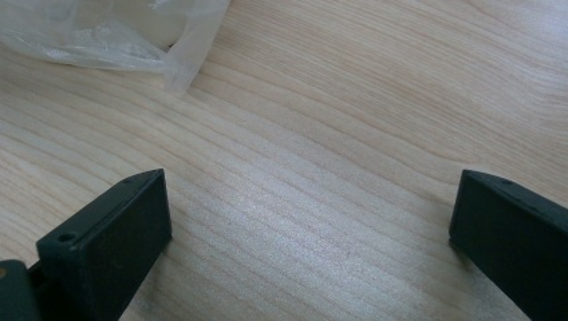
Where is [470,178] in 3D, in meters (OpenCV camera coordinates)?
(0.049, 0.005, 0.075)

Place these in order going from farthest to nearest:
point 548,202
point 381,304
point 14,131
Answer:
point 14,131 > point 381,304 > point 548,202

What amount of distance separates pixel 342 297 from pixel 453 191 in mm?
54

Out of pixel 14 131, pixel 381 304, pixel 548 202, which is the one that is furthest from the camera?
pixel 14 131

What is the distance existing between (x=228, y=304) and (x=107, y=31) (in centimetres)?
11.2

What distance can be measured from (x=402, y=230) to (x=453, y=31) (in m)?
0.098

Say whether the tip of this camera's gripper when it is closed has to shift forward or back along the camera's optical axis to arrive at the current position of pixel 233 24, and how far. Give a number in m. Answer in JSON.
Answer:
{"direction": "forward", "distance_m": 0.024}

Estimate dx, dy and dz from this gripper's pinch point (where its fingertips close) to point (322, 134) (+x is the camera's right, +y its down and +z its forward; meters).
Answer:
(0.006, -0.017, 0.001)

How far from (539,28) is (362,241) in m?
0.132

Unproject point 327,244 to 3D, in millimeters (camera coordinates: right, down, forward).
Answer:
(15, 28, 96)

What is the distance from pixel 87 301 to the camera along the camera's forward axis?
0.172ft

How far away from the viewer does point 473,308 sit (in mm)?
88

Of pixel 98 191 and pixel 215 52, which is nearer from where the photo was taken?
pixel 98 191

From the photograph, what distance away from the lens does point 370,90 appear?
0.397 feet

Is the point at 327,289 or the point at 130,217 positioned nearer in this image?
the point at 130,217

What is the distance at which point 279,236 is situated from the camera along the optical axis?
97 millimetres

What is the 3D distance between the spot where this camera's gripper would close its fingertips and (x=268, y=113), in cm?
3.0

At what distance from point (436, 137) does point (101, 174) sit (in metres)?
0.126

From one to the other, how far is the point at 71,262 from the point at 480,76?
151 mm

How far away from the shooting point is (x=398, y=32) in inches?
5.24

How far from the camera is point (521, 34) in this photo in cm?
13.2

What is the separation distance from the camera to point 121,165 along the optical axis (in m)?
0.107

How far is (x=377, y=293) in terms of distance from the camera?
90mm

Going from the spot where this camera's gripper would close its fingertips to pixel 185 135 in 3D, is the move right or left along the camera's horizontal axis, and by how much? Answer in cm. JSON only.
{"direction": "left", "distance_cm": 4.7}

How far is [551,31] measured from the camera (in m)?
0.133

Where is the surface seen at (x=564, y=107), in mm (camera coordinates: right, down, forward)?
(113, -21, 116)
